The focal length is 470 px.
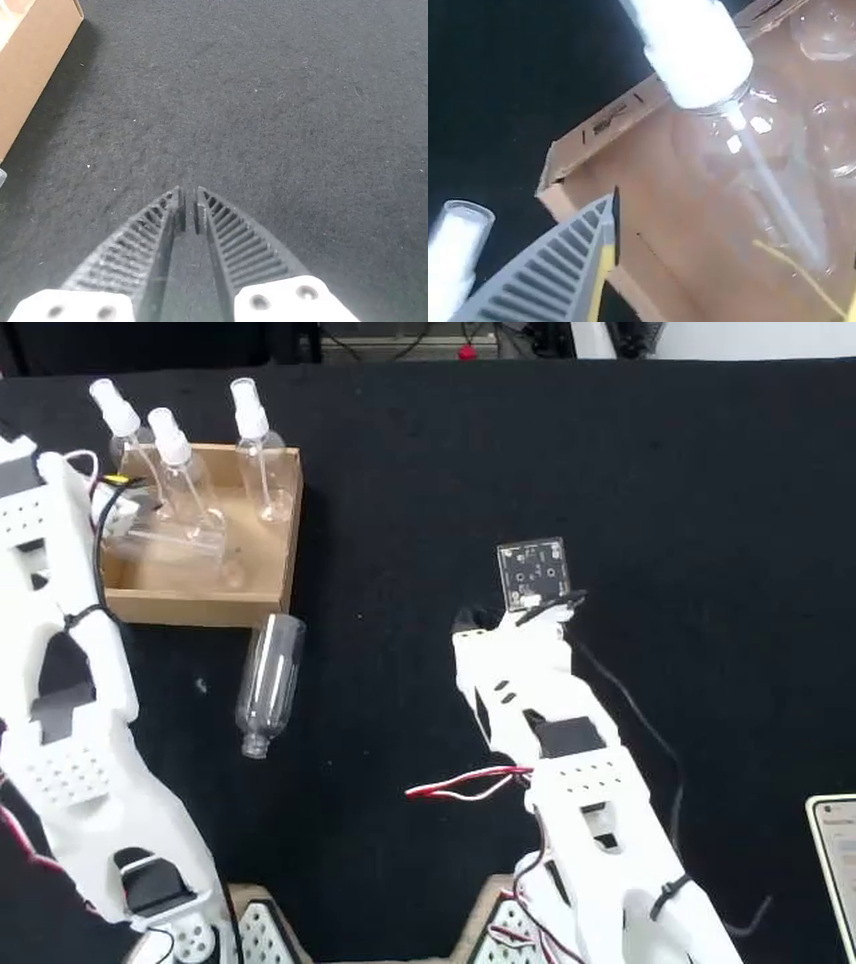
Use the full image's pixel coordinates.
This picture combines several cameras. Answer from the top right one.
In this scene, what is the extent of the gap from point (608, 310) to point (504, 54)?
113mm

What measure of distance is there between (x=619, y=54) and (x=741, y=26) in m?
0.05

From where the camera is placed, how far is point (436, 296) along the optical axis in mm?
175

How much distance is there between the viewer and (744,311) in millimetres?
214

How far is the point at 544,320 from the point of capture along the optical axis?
9.1cm

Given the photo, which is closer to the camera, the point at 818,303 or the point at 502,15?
the point at 502,15

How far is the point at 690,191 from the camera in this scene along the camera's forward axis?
196mm

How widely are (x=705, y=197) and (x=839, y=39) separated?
84 millimetres

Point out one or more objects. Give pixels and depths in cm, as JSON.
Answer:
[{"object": "box", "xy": [663, 240], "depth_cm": 20.1}, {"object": "capped bottle", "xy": [675, 31], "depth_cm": 10.7}]

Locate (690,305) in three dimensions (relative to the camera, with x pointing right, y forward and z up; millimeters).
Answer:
(20, 199, -60)

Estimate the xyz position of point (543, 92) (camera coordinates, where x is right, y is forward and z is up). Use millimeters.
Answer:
(-37, 178, 26)

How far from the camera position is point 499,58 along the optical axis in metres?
0.17

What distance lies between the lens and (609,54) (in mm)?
176

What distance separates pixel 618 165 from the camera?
18.9 cm

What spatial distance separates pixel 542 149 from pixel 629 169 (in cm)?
3.5

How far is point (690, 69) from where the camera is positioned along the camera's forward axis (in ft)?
0.36
